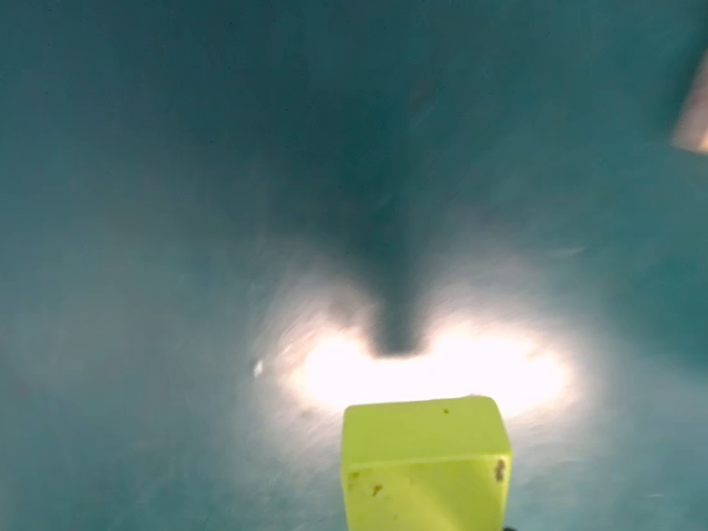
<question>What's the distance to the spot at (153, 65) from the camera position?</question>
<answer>Around 121 millimetres</answer>
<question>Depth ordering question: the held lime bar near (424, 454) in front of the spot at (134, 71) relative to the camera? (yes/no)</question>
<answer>Yes</answer>
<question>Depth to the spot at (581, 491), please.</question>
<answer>Around 164 millimetres</answer>
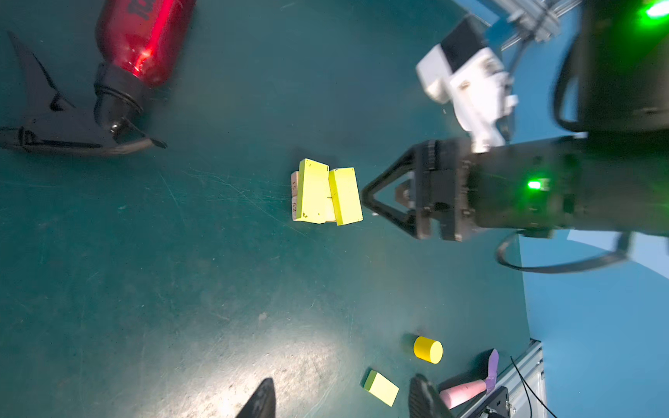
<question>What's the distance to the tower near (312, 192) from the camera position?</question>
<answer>Around 285 millimetres</answer>
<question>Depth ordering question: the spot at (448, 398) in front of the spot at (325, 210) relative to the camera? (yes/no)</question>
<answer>No</answer>
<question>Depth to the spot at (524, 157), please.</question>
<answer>Around 163 millimetres</answer>
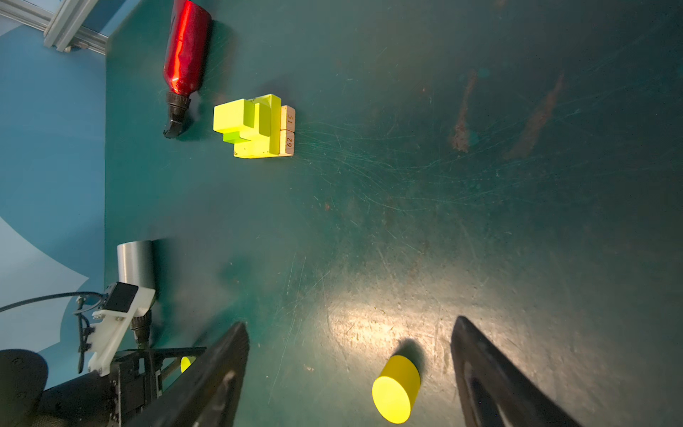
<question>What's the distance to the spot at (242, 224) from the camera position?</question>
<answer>Around 319 millimetres</answer>
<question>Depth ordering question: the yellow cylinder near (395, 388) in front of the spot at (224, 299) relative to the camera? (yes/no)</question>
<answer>Yes</answer>
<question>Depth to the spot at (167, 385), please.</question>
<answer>Around 329 millimetres</answer>
